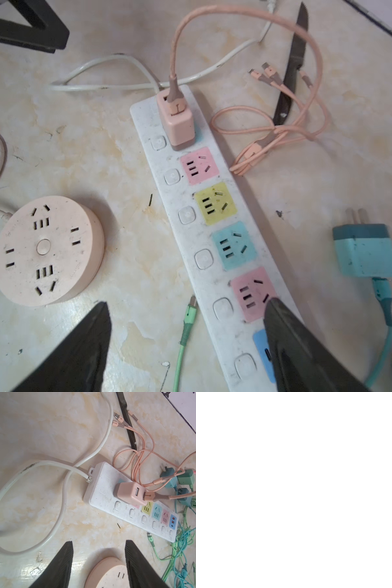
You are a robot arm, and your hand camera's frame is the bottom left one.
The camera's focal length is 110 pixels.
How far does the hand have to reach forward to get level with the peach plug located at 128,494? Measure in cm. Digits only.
8.3

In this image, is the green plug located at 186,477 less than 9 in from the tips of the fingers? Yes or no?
no

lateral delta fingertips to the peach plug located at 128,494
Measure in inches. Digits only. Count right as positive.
1.9

